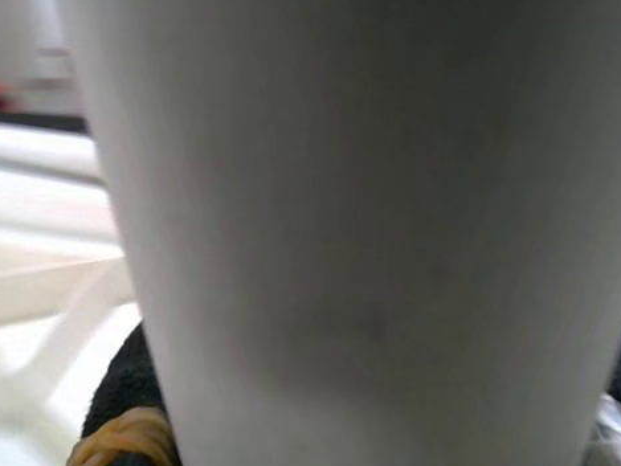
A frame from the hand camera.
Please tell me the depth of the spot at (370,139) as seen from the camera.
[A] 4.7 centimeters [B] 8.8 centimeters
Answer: A
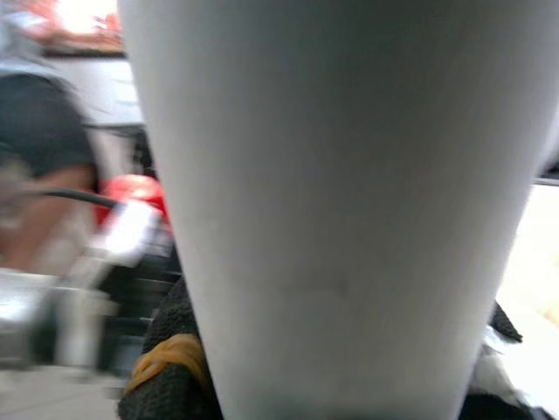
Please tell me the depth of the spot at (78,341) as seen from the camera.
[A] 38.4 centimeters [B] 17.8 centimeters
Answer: B
